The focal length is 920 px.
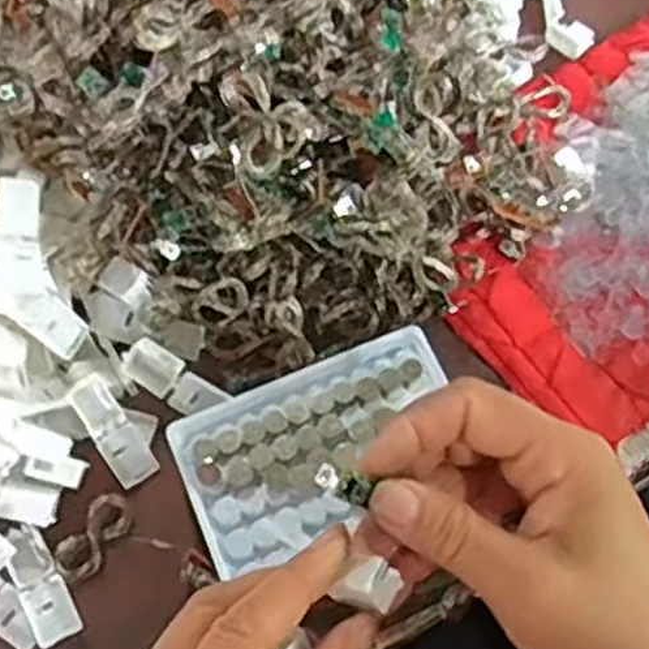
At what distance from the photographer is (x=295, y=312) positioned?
46.5cm

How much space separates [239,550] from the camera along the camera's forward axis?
0.412 metres

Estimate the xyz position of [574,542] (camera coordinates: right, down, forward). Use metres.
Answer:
(0.078, 0.068, 0.282)

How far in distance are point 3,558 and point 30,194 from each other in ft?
0.543

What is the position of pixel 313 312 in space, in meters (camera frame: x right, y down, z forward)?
(-0.005, -0.006, 0.466)

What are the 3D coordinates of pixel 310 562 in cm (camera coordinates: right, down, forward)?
(-0.4, 7.6, 29.6)

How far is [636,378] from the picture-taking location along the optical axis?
1.484 ft

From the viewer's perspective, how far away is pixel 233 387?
452 millimetres

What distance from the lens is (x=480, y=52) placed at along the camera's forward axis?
1.715 feet

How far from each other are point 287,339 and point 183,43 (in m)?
0.150

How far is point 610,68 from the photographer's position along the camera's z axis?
0.527m

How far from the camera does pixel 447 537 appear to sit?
0.287 metres

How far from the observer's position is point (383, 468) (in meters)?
0.295

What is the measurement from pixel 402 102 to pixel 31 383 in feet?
0.742

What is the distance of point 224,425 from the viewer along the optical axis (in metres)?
0.431
